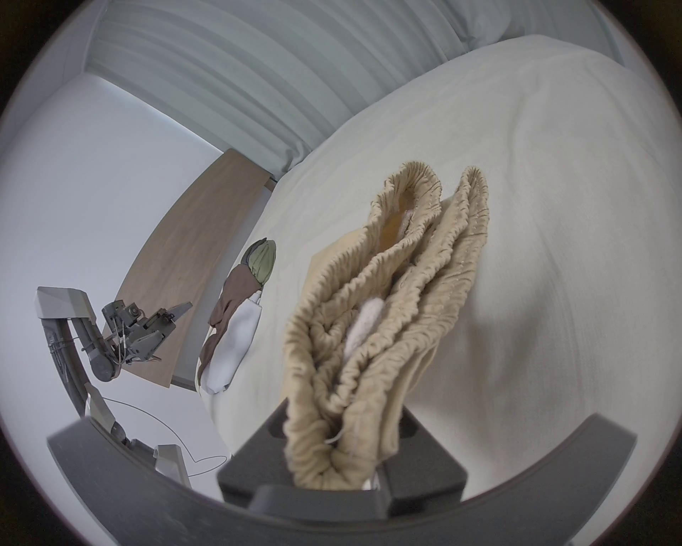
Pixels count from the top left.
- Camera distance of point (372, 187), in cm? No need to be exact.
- Around 32 cm.
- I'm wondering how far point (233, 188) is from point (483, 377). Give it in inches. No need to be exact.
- Around 55 in, point to point.
